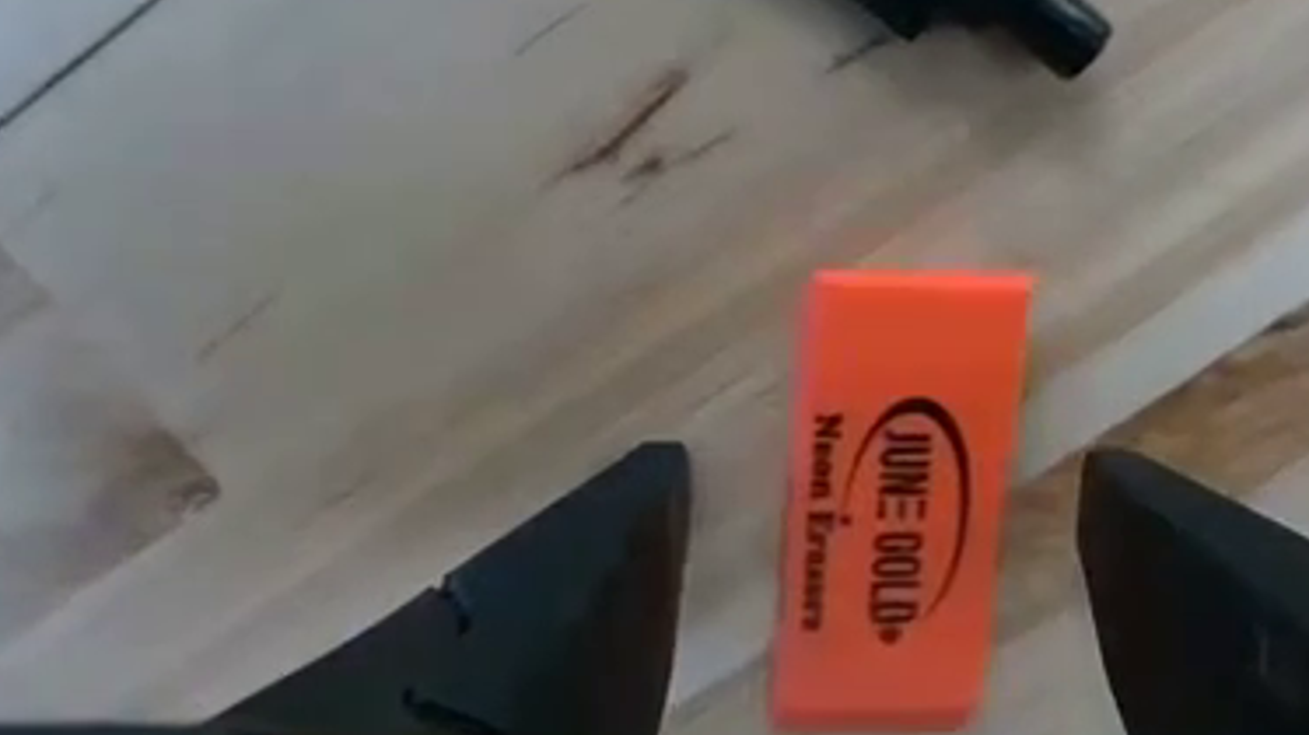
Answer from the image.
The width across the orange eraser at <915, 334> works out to two centimetres.
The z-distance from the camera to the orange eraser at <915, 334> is ten centimetres.
